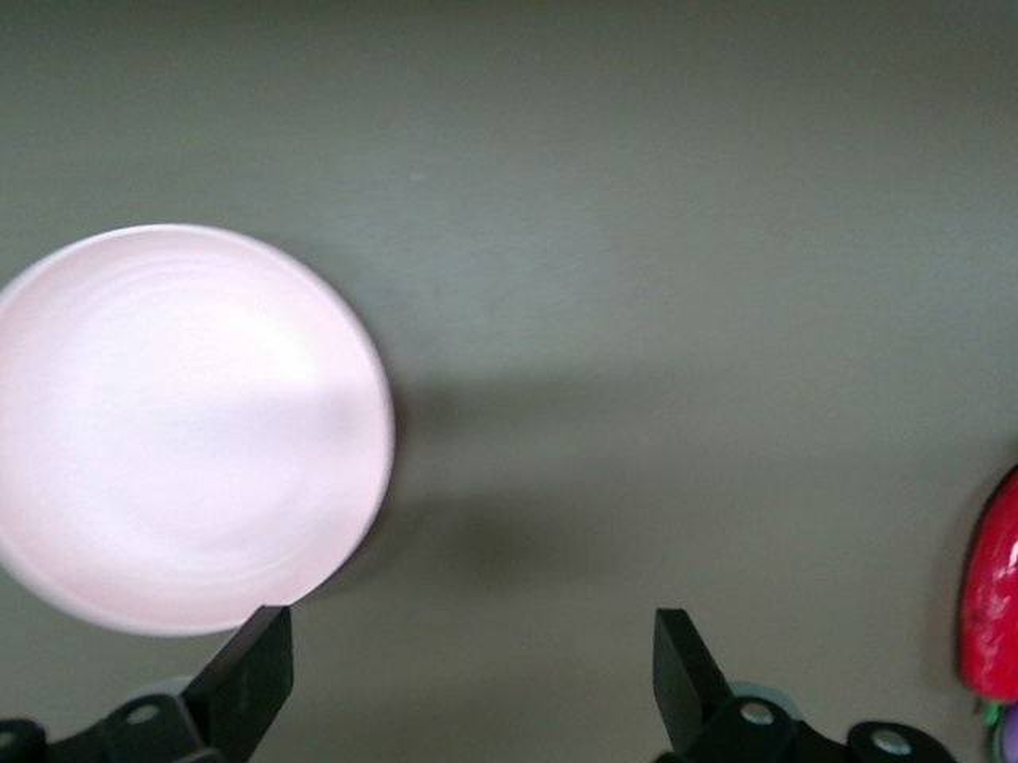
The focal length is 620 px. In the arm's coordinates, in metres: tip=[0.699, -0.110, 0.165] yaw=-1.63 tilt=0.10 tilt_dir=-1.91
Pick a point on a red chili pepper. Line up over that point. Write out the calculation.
Red chili pepper: pixel (991, 579)
Where the gripper would land: (465, 468)
Offset right in the image: about 0.301 m
Offset up in the image: about -0.077 m
Image right, in the arm's axes = (cos(yaw), sin(yaw)) = (cos(-1.63), sin(-1.63)) = (-0.059, -0.998)
Image up, in the arm's axes = (-sin(yaw), cos(yaw)) = (0.998, -0.059)
Move = offset right * image right + offset up * image up = 0.301 * (-0.059, -0.998) + (-0.077) * (0.998, -0.059) = (-0.095, -0.296) m
Goal = tip + move = (0.699, -0.110) + (-0.095, -0.296) = (0.604, -0.406) m
Distance to move = sqrt((-0.095)^2 + (-0.296)^2) = 0.311 m
Lined up before moving (within 0.02 m)? 0.311 >= 0.02, so no
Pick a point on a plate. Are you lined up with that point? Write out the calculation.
Plate: pixel (196, 404)
Where the gripper would land: (465, 468)
Offset right in the image: about -0.136 m
Offset up in the image: about 0.040 m
Image right, in the arm's axes = (cos(yaw), sin(yaw)) = (cos(-1.63), sin(-1.63)) = (-0.059, -0.998)
Image up, in the arm's axes = (-sin(yaw), cos(yaw)) = (0.998, -0.059)
Move = offset right * image right + offset up * image up = -0.136 * (-0.059, -0.998) + 0.040 * (0.998, -0.059) = (0.048, 0.133) m
Goal = tip + move = (0.699, -0.110) + (0.048, 0.133) = (0.747, 0.023) m
Distance to move = sqrt(0.048^2 + 0.133^2) = 0.141 m
Lined up (within 0.02 m)? 0.141 >= 0.02, so no
